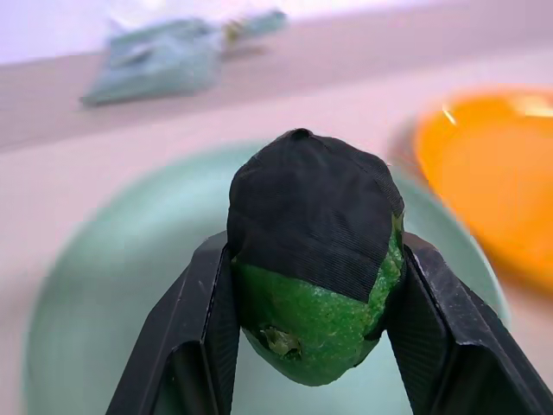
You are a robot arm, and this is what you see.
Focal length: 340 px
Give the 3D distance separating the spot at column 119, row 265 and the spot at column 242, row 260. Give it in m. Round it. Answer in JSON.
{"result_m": 0.13}
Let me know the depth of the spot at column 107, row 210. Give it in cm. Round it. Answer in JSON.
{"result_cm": 20}
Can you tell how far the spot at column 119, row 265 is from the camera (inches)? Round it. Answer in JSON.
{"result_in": 7}
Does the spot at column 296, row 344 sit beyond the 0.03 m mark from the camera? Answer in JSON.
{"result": true}
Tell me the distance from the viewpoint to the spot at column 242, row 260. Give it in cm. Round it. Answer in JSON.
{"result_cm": 8}
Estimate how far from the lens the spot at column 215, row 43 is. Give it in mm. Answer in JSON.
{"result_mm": 366}
